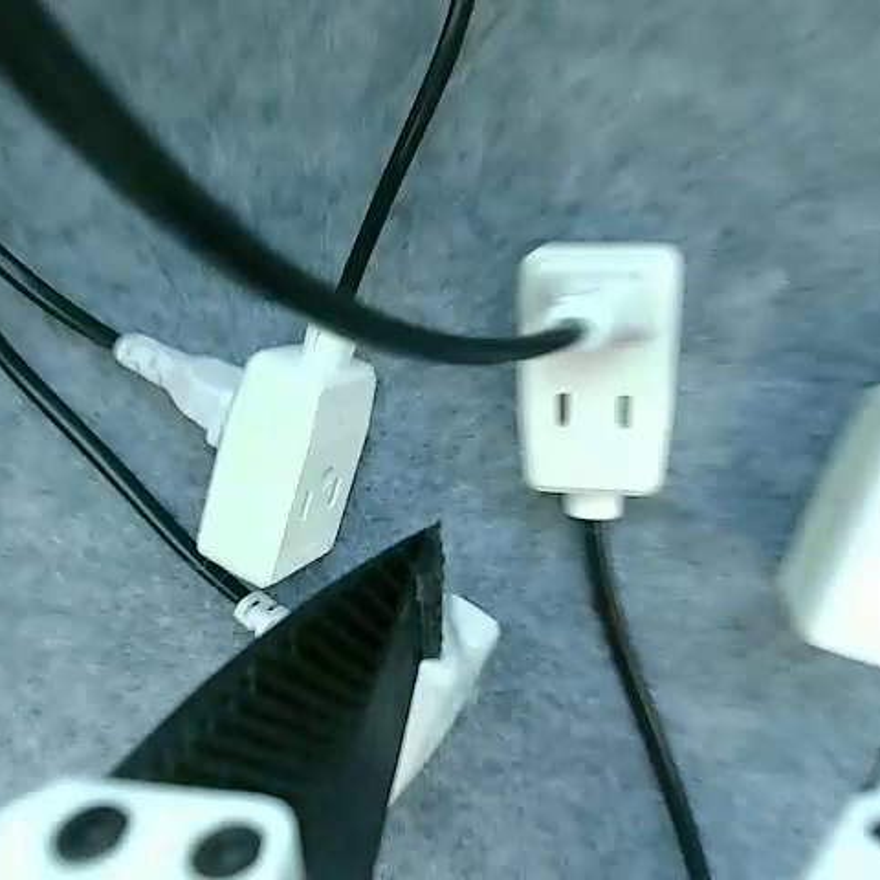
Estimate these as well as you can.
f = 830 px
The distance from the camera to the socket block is 16.0 cm.
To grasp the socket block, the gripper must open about 3.0 cm.
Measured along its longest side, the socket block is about 5.7 cm.
